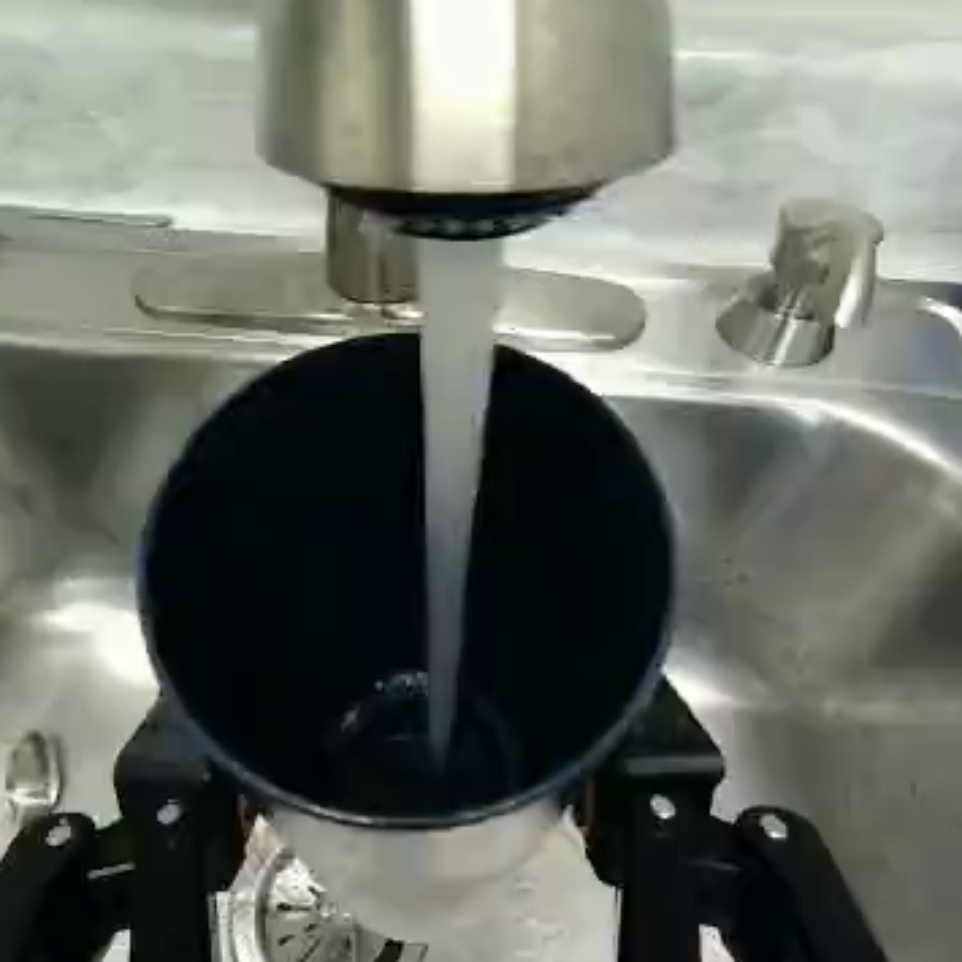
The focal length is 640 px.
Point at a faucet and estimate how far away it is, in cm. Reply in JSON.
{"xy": [822, 277], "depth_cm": 27.4}
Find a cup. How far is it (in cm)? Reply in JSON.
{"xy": [285, 548], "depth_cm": 13.8}
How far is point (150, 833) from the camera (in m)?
0.116
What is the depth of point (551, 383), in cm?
12.0
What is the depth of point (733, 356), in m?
0.310
